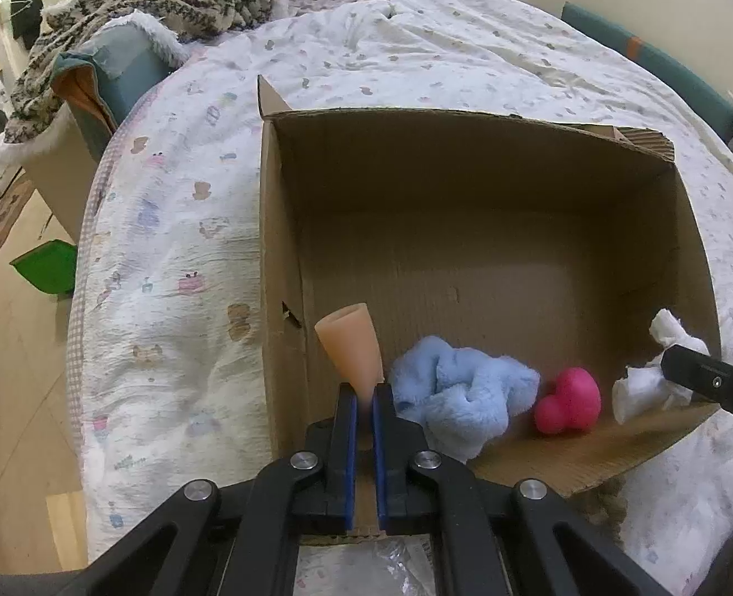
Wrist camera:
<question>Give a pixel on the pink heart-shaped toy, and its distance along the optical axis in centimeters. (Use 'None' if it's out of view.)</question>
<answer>(x=568, y=401), 18.7 centimetres</answer>
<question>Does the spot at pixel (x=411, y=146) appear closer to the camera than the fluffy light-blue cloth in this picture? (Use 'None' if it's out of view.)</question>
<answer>no</answer>
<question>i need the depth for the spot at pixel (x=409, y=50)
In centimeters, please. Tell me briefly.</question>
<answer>The camera is 61.0 centimetres from the spot at pixel (x=409, y=50).</answer>
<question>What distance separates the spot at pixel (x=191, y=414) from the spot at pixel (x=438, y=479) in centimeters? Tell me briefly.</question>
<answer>Best guess: 19.6 centimetres.</answer>
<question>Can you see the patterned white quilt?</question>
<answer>yes</answer>
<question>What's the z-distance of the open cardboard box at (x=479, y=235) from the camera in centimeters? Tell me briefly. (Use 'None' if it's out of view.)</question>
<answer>24.3 centimetres or so.</answer>
